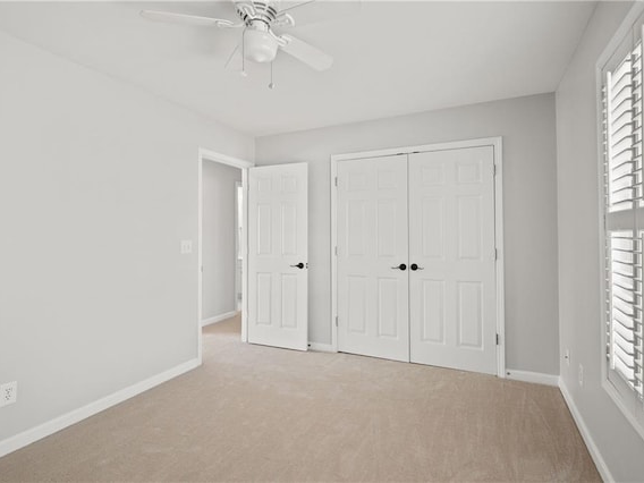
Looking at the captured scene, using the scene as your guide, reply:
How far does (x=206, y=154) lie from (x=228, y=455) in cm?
276

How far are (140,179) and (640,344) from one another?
3.30m

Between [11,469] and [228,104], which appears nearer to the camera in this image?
[11,469]

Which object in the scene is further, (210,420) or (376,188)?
(376,188)

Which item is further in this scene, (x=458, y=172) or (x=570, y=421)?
(x=458, y=172)

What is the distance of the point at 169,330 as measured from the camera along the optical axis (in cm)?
343

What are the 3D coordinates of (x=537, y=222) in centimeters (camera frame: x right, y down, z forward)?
(188, -16, 330)

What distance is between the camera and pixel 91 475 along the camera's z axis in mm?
2021

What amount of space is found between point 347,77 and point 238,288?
4679mm

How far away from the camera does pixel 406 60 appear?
2.64m

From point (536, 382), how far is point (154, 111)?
4.02 meters

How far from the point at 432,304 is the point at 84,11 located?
11.2 ft

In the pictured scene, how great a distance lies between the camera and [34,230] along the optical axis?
95.2 inches

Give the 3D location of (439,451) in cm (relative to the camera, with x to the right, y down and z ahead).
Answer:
(68, 122, 221)

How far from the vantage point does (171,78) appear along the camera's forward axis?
2952 mm

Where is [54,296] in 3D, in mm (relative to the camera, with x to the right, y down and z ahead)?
(-1770, 364, 2534)

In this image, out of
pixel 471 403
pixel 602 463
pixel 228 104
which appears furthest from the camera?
pixel 228 104

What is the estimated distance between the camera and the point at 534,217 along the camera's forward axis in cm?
331

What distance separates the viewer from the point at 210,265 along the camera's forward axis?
5.69 metres

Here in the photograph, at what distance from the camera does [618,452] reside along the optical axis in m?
1.73

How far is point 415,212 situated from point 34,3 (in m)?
3.13

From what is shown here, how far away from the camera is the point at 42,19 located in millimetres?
2154

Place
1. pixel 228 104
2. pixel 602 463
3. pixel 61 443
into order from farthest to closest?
pixel 228 104 → pixel 61 443 → pixel 602 463
